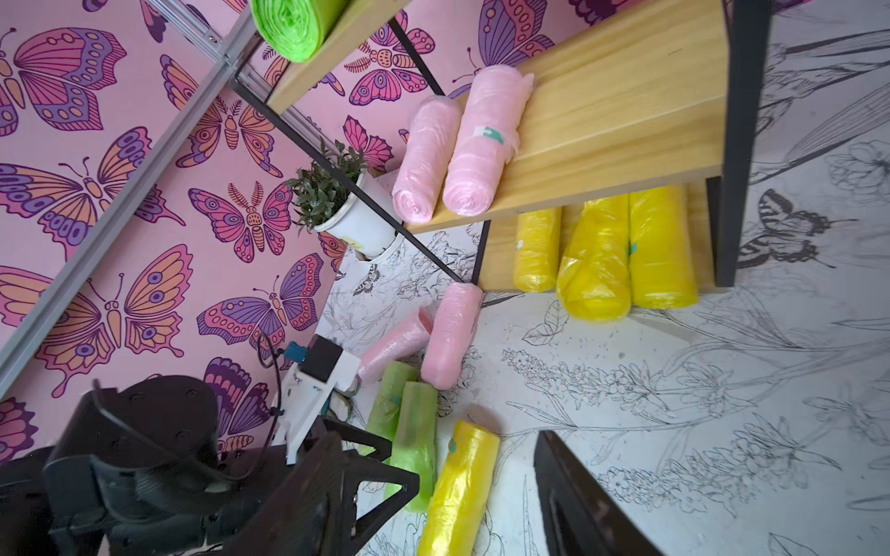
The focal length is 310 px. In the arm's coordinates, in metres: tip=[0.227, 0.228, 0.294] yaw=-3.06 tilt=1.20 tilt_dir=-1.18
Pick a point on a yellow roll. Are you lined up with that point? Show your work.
Yellow roll: pixel (459, 501)
Going straight down, the gripper lands at: (637, 495)
Error right in the picture ≈ -0.158 m
Error up in the picture ≈ -0.004 m
Picture right, in the arm's axes = (cos(yaw), sin(yaw)) = (cos(-3.06), sin(-3.06)) = (-0.997, -0.082)
Picture up, in the arm's axes = (-sin(yaw), cos(yaw)) = (0.082, -0.997)
Move = error right × picture right + error up × picture up = -0.158 × (-0.997, -0.082) + (-0.004) × (0.082, -0.997) = (0.157, 0.017) m
New position = tip + move = (0.227, 0.228) + (0.157, 0.017) = (0.384, 0.245) m
Length of the move = √(0.157² + 0.017²) = 0.158 m
Lined up (within 0.02 m)? 0.158 ≥ 0.02, so no
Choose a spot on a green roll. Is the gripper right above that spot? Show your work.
Green roll: pixel (295, 24)
Going straight down, the gripper lands at: (637, 495)
Error right in the picture ≈ -0.051 m
Error up in the picture ≈ 0.218 m
Picture right, in the arm's axes = (cos(yaw), sin(yaw)) = (cos(-3.06), sin(-3.06)) = (-0.997, -0.082)
Picture up, in the arm's axes = (-sin(yaw), cos(yaw)) = (0.082, -0.997)
Move = error right × picture right + error up × picture up = -0.051 × (-0.997, -0.082) + 0.218 × (0.082, -0.997) = (0.069, -0.213) m
New position = tip + move = (0.227, 0.228) + (0.069, -0.213) = (0.296, 0.015) m
Length of the move = √(0.069² + (-0.213)²) = 0.224 m
Lined up (within 0.02 m)? 0.224 ≥ 0.02, so no
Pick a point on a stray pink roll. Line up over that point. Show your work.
Stray pink roll: pixel (437, 116)
Going straight down, the gripper lands at: (637, 495)
Error right in the picture ≈ -0.051 m
Error up in the picture ≈ 0.319 m
Picture right, in the arm's axes = (cos(yaw), sin(yaw)) = (cos(-3.06), sin(-3.06)) = (-0.997, -0.082)
Picture up, in the arm's axes = (-sin(yaw), cos(yaw)) = (0.082, -0.997)
Move = error right × picture right + error up × picture up = -0.051 × (-0.997, -0.082) + 0.319 × (0.082, -0.997) = (0.077, -0.314) m
New position = tip + move = (0.227, 0.228) + (0.077, -0.314) = (0.304, -0.086) m
Length of the move = √(0.077² + (-0.314)²) = 0.323 m
Lined up before the move (within 0.02 m)? 0.323 ≥ 0.02, so no
